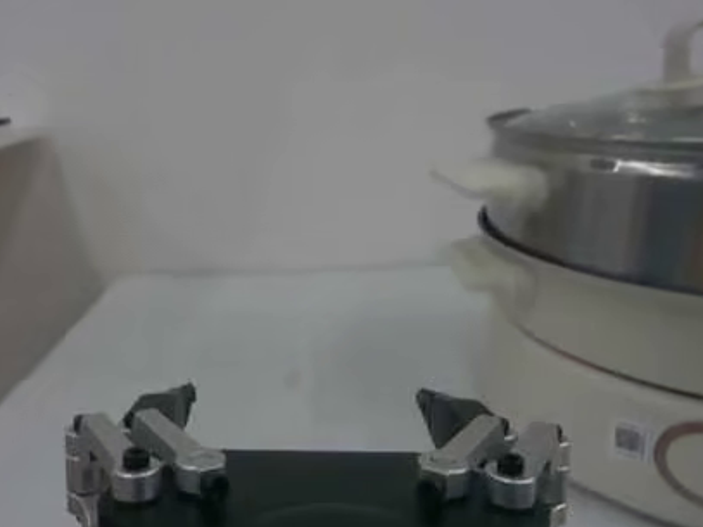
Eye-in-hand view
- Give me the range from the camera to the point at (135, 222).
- I'd say 72.3 cm.
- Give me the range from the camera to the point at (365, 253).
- I'd say 75.3 cm.
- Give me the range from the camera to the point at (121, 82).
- I'd say 66.7 cm.
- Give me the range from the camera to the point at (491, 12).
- I'd say 67.1 cm.
